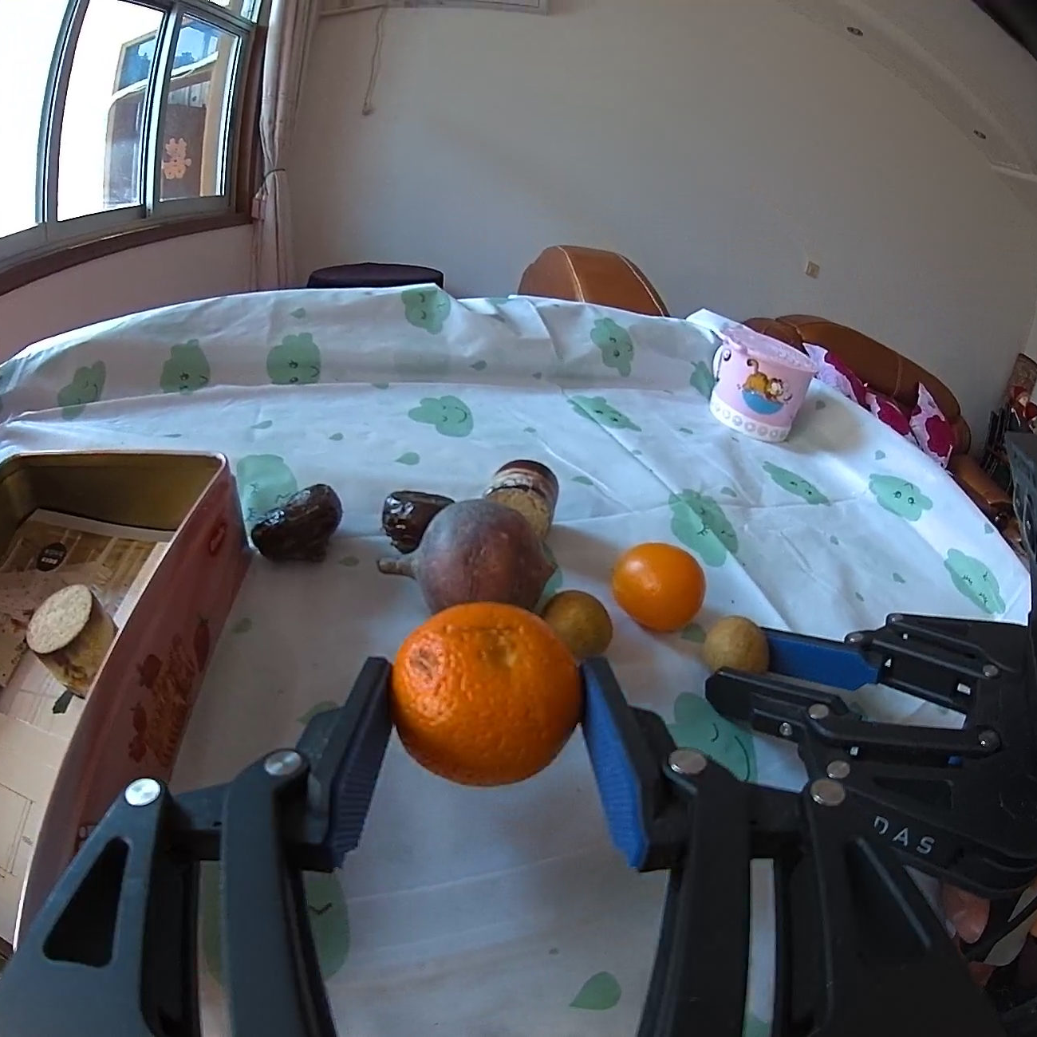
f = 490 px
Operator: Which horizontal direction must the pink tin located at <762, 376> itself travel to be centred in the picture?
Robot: Left.
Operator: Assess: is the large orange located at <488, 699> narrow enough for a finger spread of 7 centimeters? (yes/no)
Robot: Yes.
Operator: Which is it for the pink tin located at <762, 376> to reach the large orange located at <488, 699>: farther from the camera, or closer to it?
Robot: Closer.
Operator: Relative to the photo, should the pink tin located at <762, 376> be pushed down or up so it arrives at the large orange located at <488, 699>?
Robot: Down.
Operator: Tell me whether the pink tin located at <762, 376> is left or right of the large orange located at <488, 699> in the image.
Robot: Right.
